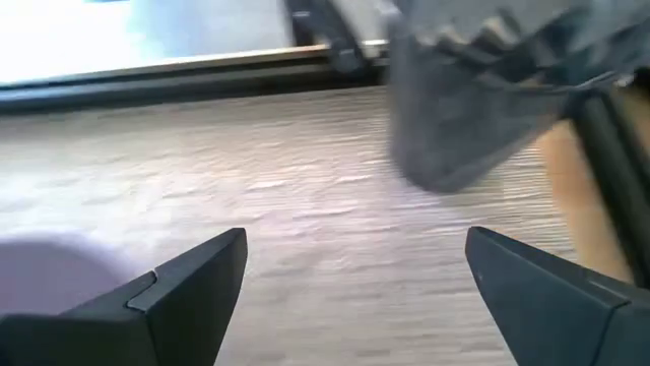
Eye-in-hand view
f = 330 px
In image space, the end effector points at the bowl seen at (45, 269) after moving down.
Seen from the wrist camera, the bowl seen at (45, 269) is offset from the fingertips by 184 mm left.
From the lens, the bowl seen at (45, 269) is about 198 mm away.
